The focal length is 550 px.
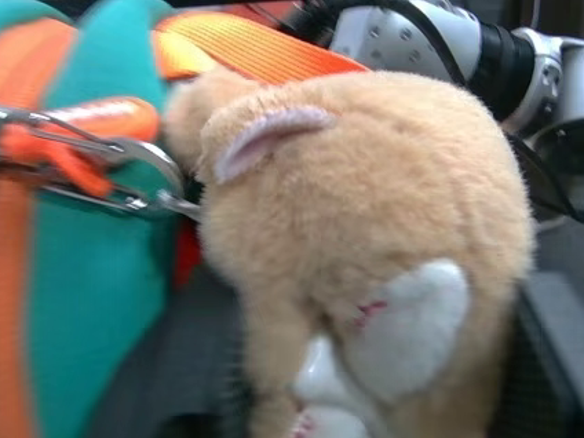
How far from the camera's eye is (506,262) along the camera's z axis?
7.6cm

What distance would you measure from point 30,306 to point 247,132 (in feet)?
0.13

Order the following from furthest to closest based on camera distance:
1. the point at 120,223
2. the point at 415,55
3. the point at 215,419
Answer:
the point at 415,55 > the point at 120,223 > the point at 215,419

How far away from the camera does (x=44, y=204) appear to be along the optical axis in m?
0.08

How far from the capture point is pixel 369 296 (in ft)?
0.23

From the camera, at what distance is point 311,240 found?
0.07m

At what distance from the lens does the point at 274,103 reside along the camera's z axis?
0.252 ft

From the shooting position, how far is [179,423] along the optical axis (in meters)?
0.06

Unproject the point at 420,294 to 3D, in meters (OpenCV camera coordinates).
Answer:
(0.017, 0.010, 0.071)

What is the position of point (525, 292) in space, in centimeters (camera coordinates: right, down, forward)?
(3.3, 1.0, 7.5)

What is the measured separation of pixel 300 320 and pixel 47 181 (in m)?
0.04

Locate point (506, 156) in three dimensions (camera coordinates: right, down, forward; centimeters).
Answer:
(3.2, -0.9, 7.9)

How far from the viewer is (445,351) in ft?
0.24

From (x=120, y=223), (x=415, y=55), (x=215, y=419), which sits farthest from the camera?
(x=415, y=55)

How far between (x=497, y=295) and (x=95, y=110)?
0.226 ft

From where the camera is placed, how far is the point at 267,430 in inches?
2.96

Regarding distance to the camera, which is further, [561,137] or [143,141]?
[561,137]

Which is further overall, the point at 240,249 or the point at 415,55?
the point at 415,55

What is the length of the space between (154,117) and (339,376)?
2.13 inches

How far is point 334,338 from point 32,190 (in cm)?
5.1

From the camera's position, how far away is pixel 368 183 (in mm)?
71
